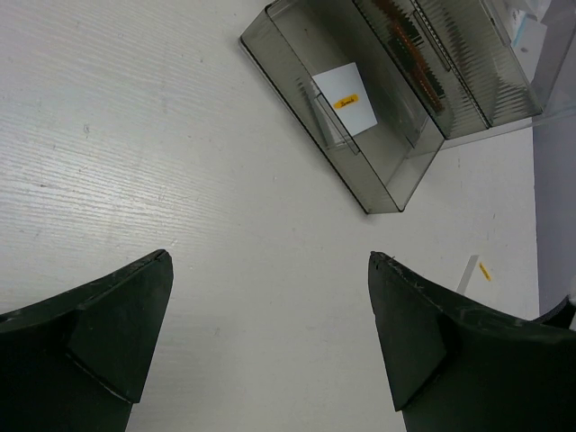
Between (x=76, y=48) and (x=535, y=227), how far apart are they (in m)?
0.814

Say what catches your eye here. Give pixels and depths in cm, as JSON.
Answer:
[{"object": "white square", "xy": [344, 97], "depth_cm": 38.8}]

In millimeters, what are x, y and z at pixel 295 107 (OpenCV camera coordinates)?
(15, -114, 361)

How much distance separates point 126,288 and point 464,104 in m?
0.393

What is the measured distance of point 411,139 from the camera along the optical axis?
46.7 cm

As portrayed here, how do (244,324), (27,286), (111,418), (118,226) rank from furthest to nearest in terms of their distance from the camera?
(244,324)
(118,226)
(27,286)
(111,418)

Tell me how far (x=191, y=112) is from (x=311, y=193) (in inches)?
5.71

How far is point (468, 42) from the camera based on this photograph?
1.070ft

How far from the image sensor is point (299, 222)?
14.20 inches

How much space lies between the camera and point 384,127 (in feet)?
1.474

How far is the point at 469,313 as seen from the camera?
0.081m

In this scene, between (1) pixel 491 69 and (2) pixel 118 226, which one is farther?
(1) pixel 491 69

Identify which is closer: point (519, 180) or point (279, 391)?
point (279, 391)

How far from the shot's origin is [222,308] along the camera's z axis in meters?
0.305

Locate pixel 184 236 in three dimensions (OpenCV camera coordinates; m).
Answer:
(-0.080, 0.014, 0.293)

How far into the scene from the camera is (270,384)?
0.323 meters

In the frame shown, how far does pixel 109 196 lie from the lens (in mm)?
264

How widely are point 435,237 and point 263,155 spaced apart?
0.288 m
